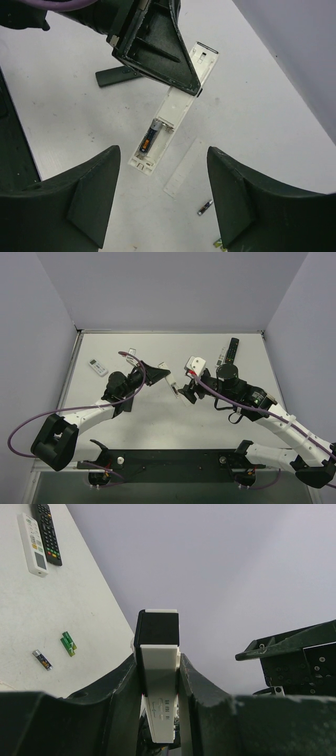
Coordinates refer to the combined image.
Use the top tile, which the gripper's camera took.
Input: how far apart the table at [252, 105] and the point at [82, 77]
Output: 0.443 m
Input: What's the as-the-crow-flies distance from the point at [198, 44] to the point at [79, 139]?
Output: 0.335 m
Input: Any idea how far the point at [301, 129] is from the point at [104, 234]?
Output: 0.611 m
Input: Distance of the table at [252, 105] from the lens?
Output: 0.561 m
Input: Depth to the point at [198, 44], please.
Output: 0.214 m
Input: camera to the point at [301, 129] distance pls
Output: 0.567 m
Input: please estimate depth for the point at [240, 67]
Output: 0.598 m
